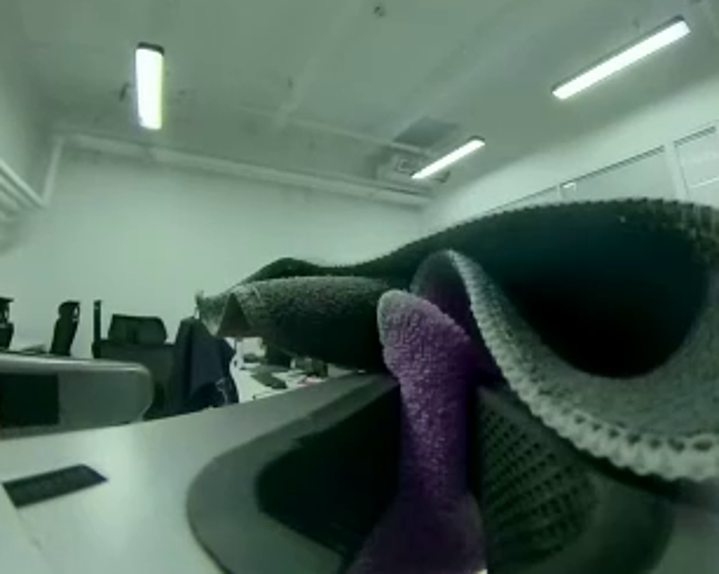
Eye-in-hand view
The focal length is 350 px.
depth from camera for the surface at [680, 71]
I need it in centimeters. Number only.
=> 204.8
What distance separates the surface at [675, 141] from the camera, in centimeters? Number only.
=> 224.3
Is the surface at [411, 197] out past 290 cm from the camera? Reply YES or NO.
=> YES
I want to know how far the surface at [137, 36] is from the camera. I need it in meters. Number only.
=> 2.735
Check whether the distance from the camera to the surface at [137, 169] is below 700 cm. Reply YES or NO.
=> YES
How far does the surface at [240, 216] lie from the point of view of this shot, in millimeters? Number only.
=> 4607
